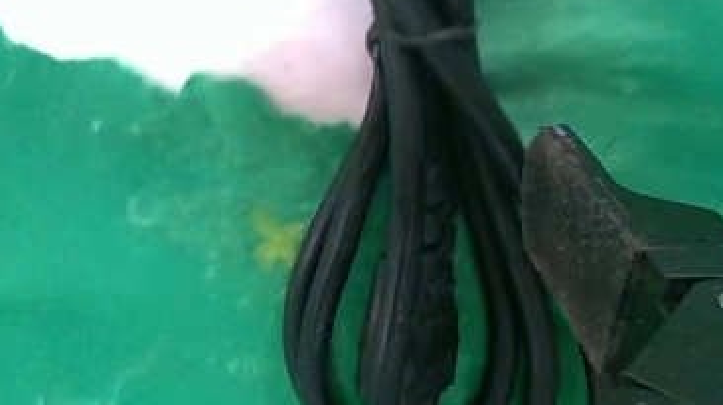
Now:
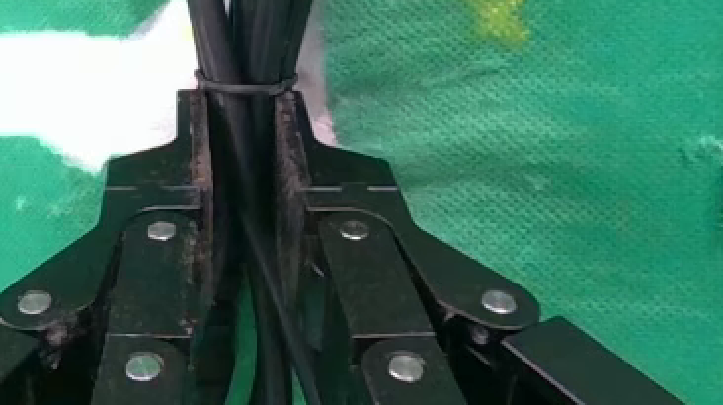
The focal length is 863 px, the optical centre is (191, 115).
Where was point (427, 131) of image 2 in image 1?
[513, 39]
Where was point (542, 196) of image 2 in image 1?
[633, 101]
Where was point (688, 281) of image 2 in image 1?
out of view
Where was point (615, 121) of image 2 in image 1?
[711, 22]
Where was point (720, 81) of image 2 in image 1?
out of view
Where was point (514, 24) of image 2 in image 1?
out of view
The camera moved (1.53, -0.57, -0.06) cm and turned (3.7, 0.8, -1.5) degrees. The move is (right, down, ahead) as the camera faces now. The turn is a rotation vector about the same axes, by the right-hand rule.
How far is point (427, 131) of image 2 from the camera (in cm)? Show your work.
Same point in image 1: (513, 39)
Lens distortion: small
With the camera's turn undone = (513, 39) rotated by (-3.7, -0.8, 1.5) degrees = (499, 103)
Disparity in x = 499 - 427 = 72 px
Pixels from centre = 499 - 191 = 308 px
Depth = (focal length × move right - pixels from centre × move ahead) / disparity = (863 × 1.53 - 308 × (-0.06)) / 72 = (1320.39 - (-18.48)) / 72 = 1338.87 / 72 = 18.6 cm
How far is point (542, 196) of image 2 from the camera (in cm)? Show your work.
Same point in image 1: (633, 101)
Lens distortion: small
With the camera's turn undone = (633, 101) rotated by (-3.7, -0.8, 1.5) degrees = (618, 168)
Disparity in x = 618 - 542 = 76 px
Pixels from centre = 618 - 191 = 427 px
Depth = (focal length × move right - pixels from centre × move ahead) / disparity = (863 × 1.53 - 427 × (-0.06)) / 76 = (1320.39 - (-25.62)) / 76 = 1346.01 / 76 = 17.7 cm
